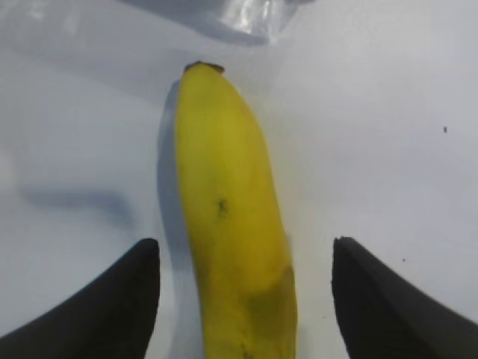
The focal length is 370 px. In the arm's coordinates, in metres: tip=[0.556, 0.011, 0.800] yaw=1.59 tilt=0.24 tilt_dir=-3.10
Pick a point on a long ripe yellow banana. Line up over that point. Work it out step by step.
Long ripe yellow banana: at (231, 224)
Spot straight below the gripper: (246, 264)
Gap right in the image: about -0.005 m
Gap up in the image: about 0.015 m
Image right, in the arm's axes = (cos(yaw), sin(yaw)) = (cos(1.59), sin(1.59)) = (-0.019, 1.000)
Image up, in the arm's axes = (-sin(yaw), cos(yaw)) = (-1.000, -0.019)
Move = gap right * image right + gap up * image up = -0.005 * (-0.019, 1.000) + 0.015 * (-1.000, -0.019) = (-0.015, -0.005) m
New position = tip + move = (0.556, 0.011) + (-0.015, -0.005) = (0.541, 0.006) m
Length of the move = sqrt((-0.015)^2 + (-0.005)^2) = 0.016 m
Lined up to begin with (within 0.02 m)? 0.016 < 0.02, so yes
